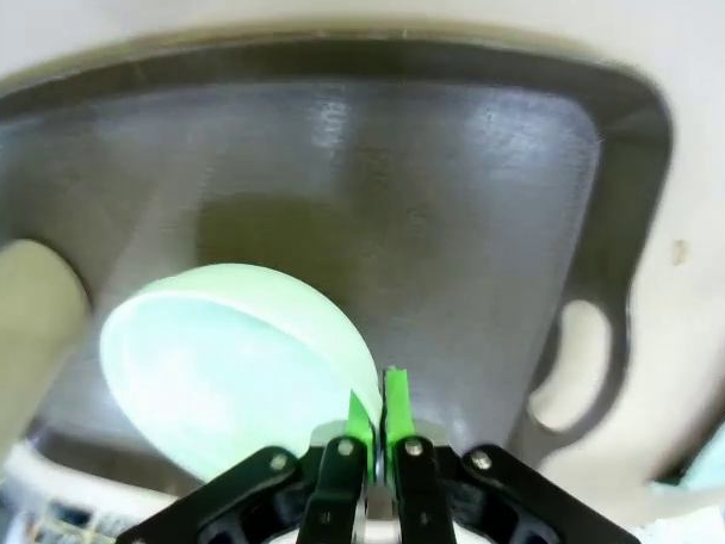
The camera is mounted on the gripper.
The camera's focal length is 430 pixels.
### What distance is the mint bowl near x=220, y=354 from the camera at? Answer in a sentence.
From where the picture was taken, the mint bowl near x=220, y=354 is about 16.8 cm away.

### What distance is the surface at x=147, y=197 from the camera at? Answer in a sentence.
From where the picture was taken, the surface at x=147, y=197 is about 16.7 cm away.

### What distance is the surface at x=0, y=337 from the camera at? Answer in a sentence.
From where the picture was taken, the surface at x=0, y=337 is about 13.2 cm away.

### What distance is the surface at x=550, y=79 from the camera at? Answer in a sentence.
From where the picture was taken, the surface at x=550, y=79 is about 12.4 cm away.

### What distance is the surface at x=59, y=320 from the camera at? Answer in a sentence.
From where the picture was taken, the surface at x=59, y=320 is about 17.4 cm away.

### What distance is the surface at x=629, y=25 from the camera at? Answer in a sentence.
From where the picture was taken, the surface at x=629, y=25 is about 12.0 cm away.

